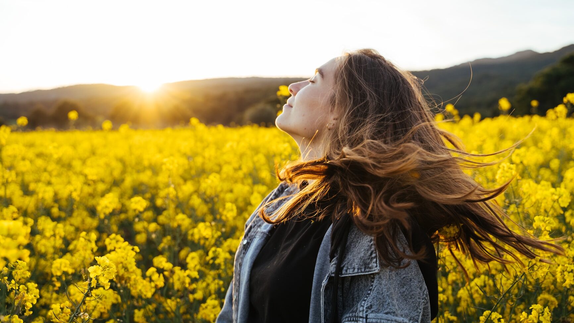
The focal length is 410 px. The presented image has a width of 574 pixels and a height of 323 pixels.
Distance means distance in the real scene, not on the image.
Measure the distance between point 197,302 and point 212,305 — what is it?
51 centimetres

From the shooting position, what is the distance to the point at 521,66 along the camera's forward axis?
38312mm

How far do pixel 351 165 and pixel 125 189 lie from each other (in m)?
4.79

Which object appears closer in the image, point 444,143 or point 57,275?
point 444,143

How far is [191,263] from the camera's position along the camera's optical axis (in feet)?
8.98

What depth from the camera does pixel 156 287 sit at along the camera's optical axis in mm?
3098

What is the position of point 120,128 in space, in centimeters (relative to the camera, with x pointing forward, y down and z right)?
(1255, -99, -509)

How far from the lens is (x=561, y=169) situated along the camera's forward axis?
206 inches

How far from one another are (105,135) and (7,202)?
7.26 meters

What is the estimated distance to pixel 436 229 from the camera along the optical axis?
63.6 inches

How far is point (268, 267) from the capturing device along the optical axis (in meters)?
1.71

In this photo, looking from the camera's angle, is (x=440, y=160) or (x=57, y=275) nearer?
(x=440, y=160)

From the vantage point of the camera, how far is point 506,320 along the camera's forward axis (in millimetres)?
2352

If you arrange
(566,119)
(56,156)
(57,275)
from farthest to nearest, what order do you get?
(566,119) → (56,156) → (57,275)

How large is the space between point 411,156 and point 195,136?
933 centimetres

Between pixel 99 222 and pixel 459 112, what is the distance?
24063mm

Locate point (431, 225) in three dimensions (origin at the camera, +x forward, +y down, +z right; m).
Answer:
(1.58, 0.25, 0.55)

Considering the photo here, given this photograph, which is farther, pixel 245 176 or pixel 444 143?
pixel 245 176

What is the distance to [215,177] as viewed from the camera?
3.86 m

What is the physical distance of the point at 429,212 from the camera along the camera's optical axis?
154cm

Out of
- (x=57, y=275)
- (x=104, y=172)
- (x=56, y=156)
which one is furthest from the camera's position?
(x=104, y=172)

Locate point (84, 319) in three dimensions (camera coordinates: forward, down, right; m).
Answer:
(1.57, 0.60, -0.77)

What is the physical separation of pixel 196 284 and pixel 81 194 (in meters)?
2.67
